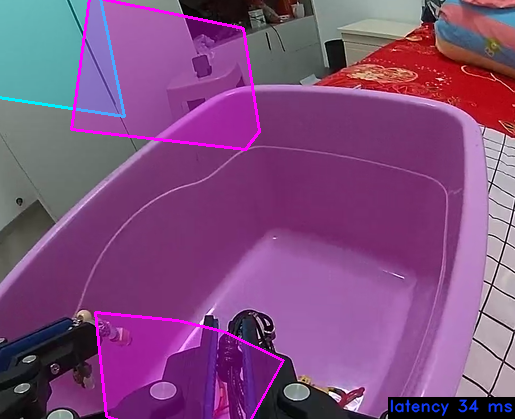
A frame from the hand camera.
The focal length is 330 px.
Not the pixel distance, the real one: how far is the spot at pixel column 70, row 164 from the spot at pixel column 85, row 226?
around 132.1 centimeters
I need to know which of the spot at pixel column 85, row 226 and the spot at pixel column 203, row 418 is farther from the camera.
the spot at pixel column 85, row 226
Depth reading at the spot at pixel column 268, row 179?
around 36.9 centimeters
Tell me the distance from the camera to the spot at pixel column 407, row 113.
around 24.1 centimeters
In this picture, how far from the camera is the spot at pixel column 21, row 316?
around 17.8 centimeters
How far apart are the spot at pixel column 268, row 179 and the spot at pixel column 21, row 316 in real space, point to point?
around 28.3 centimeters
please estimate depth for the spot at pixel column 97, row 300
around 23.5 centimeters
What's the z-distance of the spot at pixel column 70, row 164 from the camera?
around 130.8 centimeters
